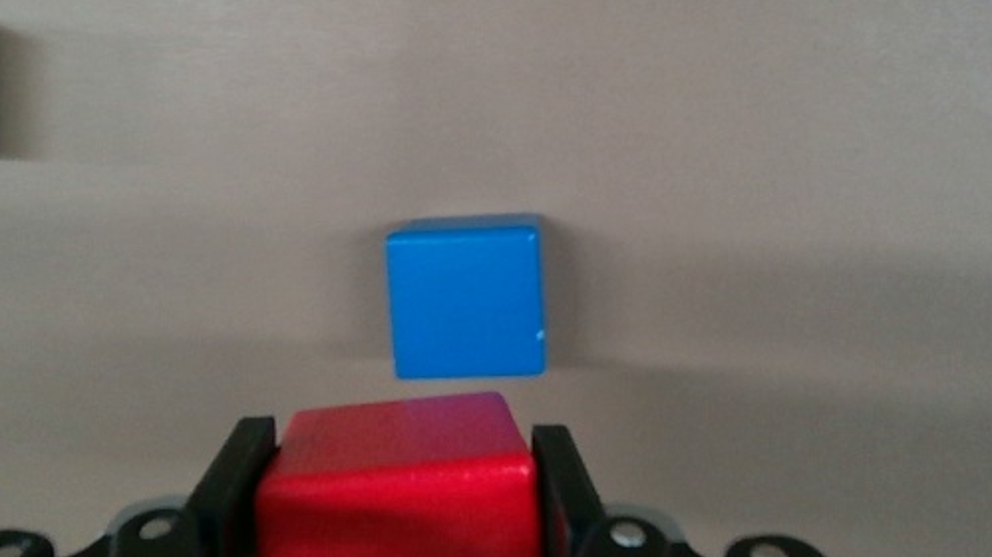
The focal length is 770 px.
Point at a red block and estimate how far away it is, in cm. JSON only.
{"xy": [398, 508], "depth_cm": 14.0}
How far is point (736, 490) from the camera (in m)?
0.296
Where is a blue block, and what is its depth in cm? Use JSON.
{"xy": [464, 275], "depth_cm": 25.5}
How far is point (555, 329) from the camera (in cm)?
29.9
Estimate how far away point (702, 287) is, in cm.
29.2
